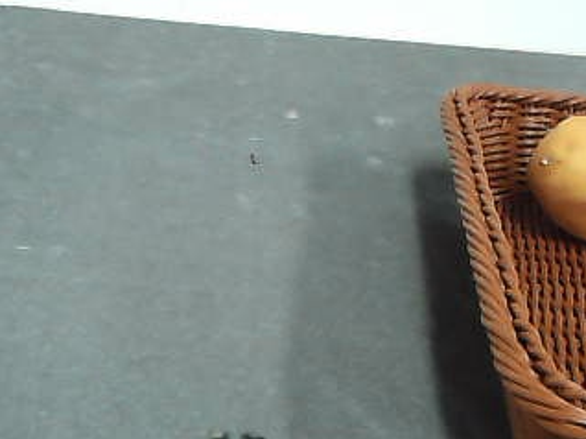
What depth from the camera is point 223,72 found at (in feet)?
2.078

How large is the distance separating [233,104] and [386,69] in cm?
15.9

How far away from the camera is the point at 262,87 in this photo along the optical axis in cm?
61.4

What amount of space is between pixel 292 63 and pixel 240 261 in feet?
1.004

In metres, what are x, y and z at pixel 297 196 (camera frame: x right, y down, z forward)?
(0.002, -0.013, 0.466)

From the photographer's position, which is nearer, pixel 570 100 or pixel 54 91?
pixel 570 100

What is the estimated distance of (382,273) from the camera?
0.404 metres

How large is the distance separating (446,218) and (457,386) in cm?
14.6

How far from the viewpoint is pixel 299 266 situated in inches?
15.82

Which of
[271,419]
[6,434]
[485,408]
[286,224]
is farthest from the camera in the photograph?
[286,224]

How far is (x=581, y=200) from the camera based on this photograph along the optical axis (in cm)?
40.3

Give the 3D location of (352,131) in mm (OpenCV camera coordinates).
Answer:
(39, -57, 557)

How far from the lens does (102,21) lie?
71.4 centimetres

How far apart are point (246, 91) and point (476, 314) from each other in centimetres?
28.2

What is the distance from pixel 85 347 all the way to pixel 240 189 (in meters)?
0.165

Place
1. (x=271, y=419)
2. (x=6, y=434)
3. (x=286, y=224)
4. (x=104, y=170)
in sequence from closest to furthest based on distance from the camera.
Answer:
1. (x=6, y=434)
2. (x=271, y=419)
3. (x=286, y=224)
4. (x=104, y=170)

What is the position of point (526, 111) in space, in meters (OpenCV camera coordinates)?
(0.126, -0.058, 0.475)

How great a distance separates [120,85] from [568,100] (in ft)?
0.955

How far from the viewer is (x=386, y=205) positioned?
1.538ft

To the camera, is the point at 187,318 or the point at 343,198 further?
the point at 343,198

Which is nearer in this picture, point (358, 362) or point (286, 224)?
point (358, 362)

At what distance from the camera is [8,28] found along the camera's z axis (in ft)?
2.192

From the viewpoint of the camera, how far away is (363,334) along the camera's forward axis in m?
0.358
